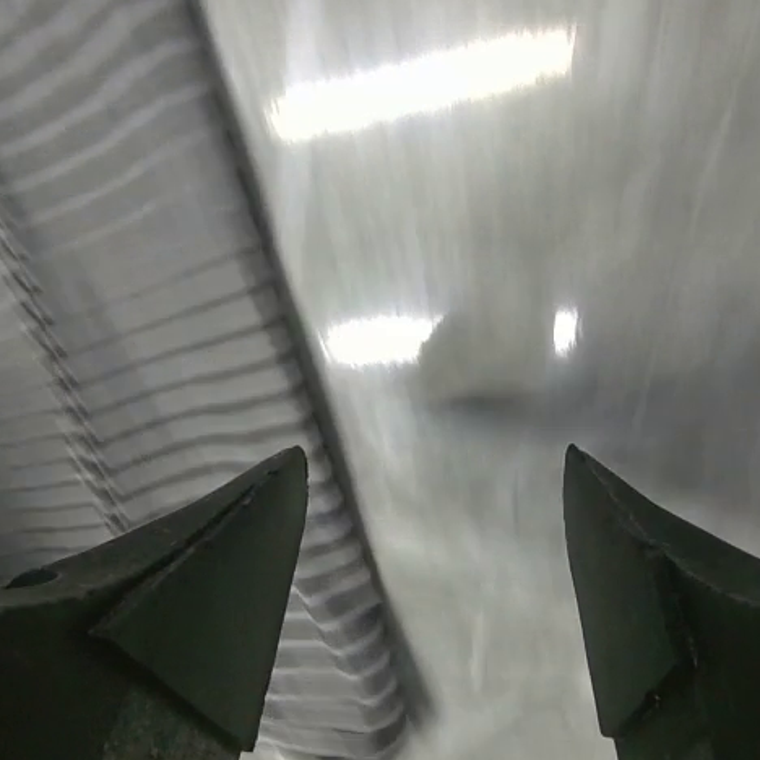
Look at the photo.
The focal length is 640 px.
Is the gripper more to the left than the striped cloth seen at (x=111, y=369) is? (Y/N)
N.
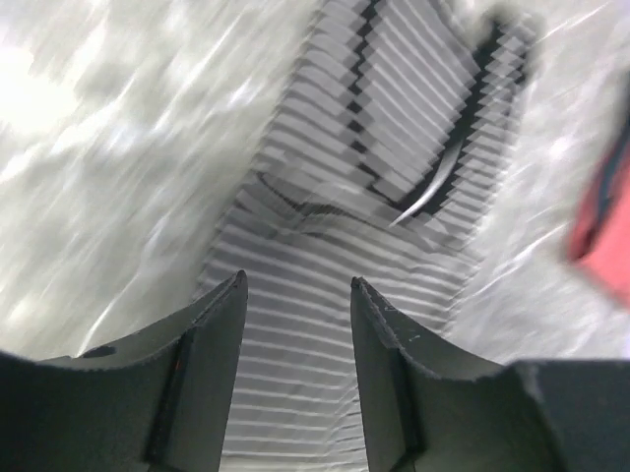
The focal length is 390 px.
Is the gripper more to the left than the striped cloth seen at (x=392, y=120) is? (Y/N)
Y.
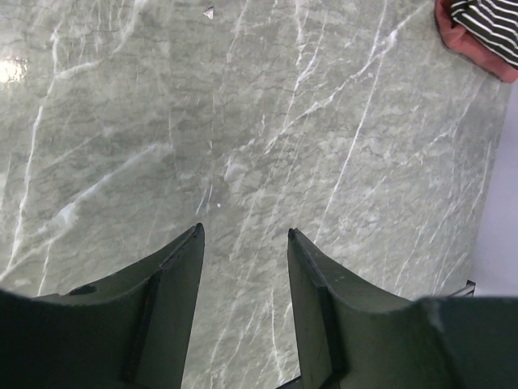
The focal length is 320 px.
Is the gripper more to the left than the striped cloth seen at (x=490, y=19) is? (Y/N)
Y.
